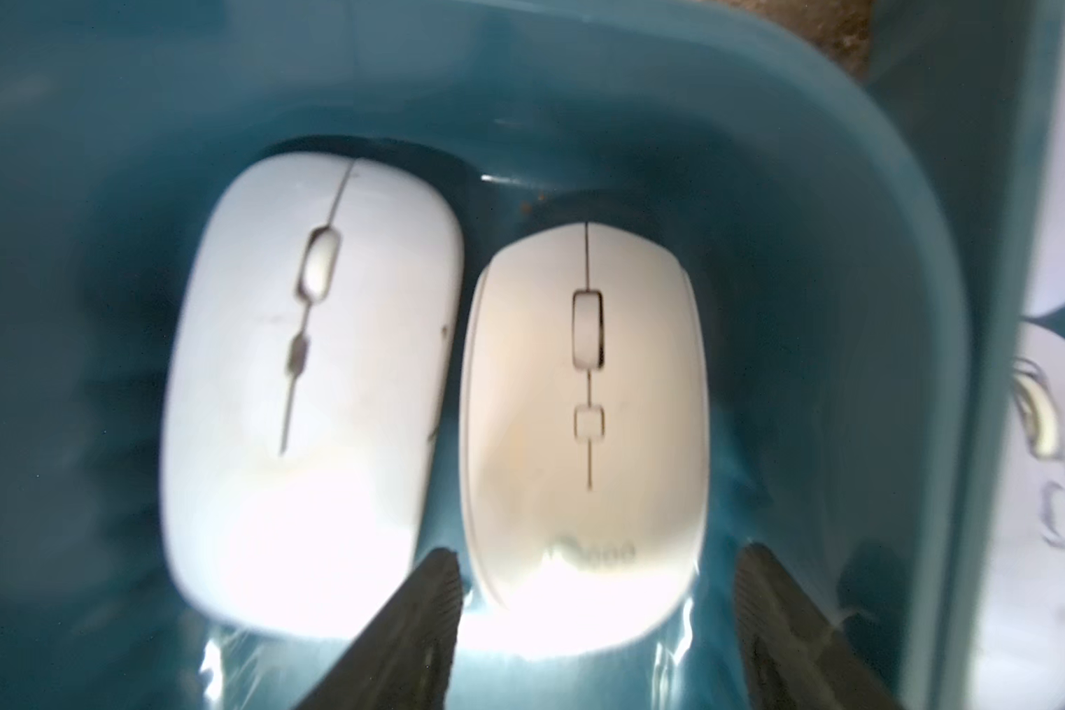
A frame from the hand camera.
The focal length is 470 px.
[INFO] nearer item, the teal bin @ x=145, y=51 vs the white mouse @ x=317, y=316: the teal bin
